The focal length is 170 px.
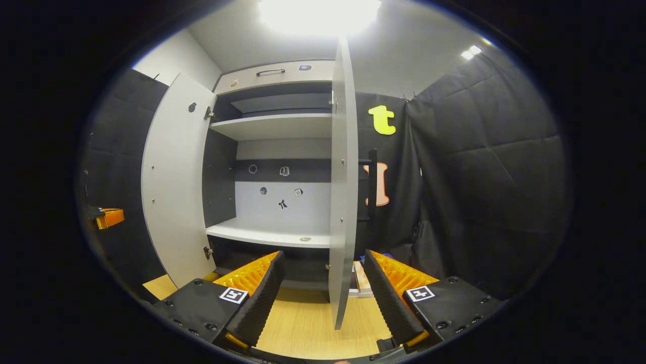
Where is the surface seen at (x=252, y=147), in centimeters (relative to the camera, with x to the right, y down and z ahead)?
(-12.8, -7.8, 26.1)

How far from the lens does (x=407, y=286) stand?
7.1 cm

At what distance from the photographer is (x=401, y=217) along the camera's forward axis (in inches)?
15.07

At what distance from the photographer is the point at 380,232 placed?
397mm

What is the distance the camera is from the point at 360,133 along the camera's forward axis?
1.298 ft

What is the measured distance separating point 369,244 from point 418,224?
0.470 ft

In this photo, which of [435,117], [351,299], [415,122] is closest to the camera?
[351,299]

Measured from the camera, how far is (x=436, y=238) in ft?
1.012

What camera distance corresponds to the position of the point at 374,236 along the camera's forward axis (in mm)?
396

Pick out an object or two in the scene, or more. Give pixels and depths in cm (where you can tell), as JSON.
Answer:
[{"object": "wooden floor", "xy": [307, 323]}, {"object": "book", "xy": [359, 280], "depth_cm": 23.6}]

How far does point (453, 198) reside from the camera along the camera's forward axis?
26.2cm

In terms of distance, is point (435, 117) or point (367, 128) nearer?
point (435, 117)

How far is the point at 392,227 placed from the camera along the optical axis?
392 millimetres

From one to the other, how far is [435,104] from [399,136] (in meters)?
0.151

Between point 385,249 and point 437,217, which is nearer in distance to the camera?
point 437,217

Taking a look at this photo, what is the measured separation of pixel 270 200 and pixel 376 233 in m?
0.288

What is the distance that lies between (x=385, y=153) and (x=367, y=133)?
78 millimetres

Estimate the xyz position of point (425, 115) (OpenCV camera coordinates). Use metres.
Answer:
(0.256, -0.203, 0.314)
